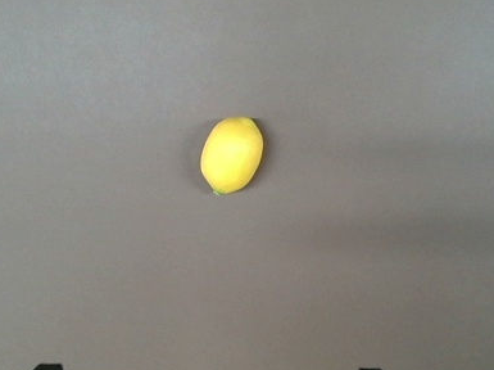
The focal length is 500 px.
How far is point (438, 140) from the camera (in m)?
0.566
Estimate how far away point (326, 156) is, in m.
0.574
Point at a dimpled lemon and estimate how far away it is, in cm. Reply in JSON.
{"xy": [231, 154], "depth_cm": 51.8}
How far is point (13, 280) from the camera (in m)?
0.619
